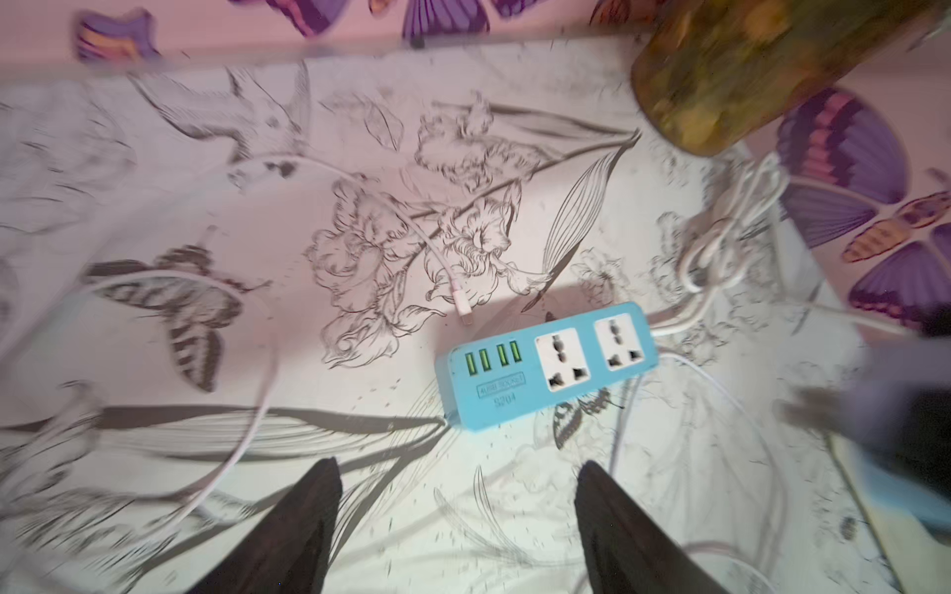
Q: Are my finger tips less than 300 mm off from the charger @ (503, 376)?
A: Yes.
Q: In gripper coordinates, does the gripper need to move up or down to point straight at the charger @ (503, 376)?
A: Down.
